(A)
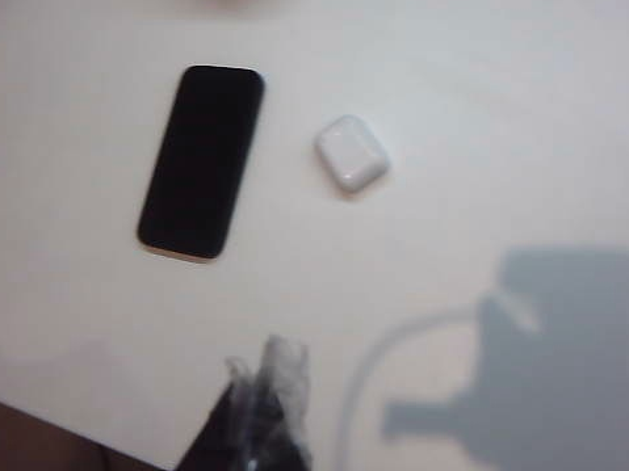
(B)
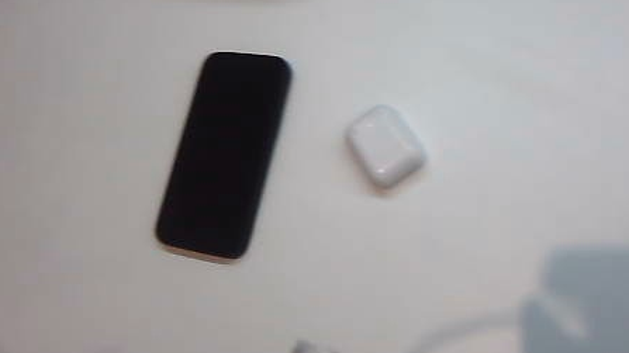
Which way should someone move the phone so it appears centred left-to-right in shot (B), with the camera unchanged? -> Right.
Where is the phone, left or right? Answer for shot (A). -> Left.
